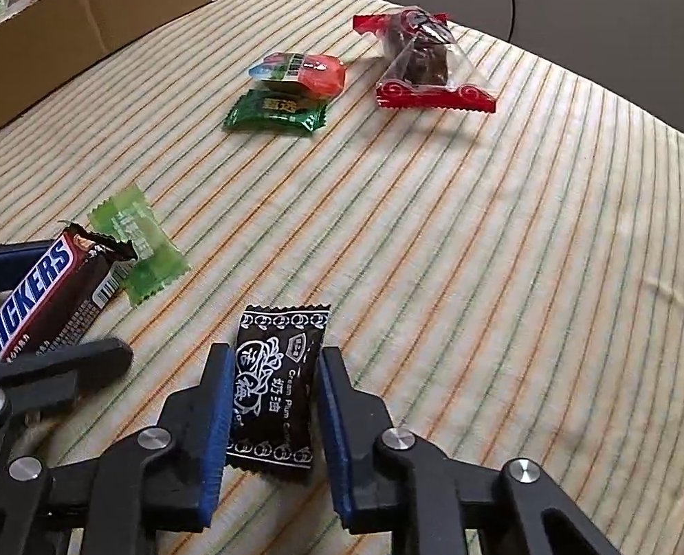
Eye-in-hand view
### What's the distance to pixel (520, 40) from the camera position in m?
0.479 m

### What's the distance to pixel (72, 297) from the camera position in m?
0.117 m

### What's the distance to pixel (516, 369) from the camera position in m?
0.128 m

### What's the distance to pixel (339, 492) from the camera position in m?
0.074 m

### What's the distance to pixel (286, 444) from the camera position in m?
0.110 m

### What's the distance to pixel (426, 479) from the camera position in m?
0.071 m

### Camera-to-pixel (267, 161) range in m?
0.169 m

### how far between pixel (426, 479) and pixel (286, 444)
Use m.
0.051 m

